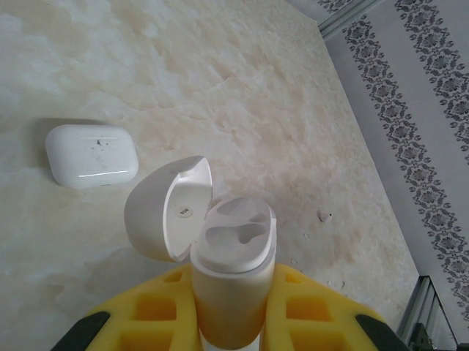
1. Tell me how wide the white charging case seen at (89,156) is. Roughly is fine.
It measures about 6 cm.
